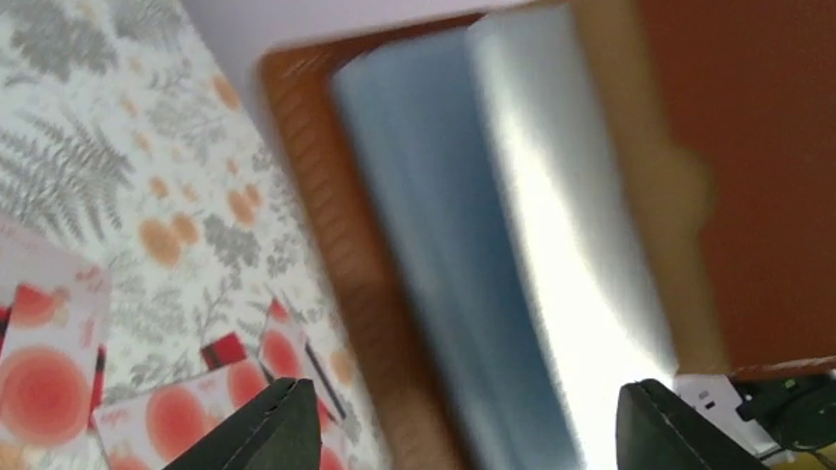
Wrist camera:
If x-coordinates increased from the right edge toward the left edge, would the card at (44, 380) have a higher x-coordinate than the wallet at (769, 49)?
Yes
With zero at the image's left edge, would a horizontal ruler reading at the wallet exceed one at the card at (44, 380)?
Yes
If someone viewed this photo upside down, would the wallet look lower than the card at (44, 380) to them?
Yes
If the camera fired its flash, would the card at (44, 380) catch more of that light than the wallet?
No
